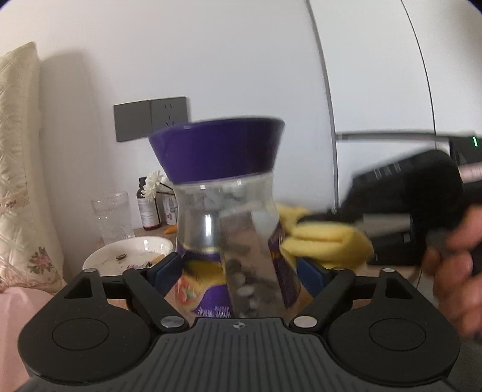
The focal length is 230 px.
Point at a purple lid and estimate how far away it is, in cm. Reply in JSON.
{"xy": [226, 147], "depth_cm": 13.0}
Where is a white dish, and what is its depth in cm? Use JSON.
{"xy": [139, 251], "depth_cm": 33.2}
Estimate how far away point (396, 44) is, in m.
0.378
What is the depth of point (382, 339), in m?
0.045
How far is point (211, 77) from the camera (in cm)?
50.1
